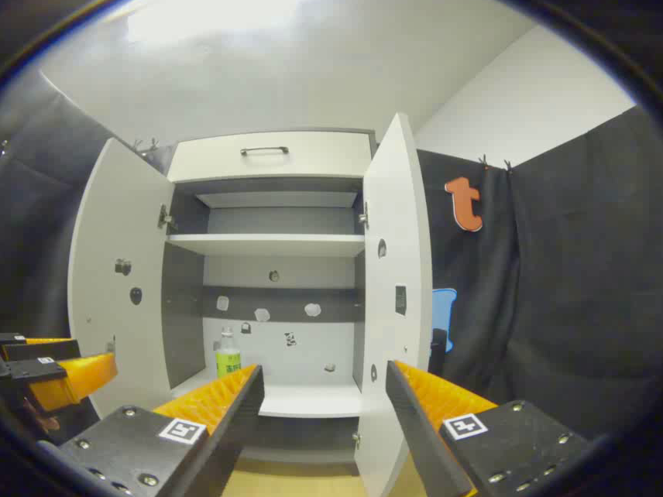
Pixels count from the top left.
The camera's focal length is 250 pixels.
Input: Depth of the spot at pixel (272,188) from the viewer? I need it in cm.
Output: The depth is 63.6cm.
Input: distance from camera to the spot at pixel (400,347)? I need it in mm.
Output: Somewhere near 297mm.
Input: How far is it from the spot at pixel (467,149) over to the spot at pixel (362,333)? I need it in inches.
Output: roughly 66.5in
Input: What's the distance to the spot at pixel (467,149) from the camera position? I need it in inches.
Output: Depth: 59.5in.
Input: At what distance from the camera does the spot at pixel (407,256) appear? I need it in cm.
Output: Somewhere near 30.1cm.
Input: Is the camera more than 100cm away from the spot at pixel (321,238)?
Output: no
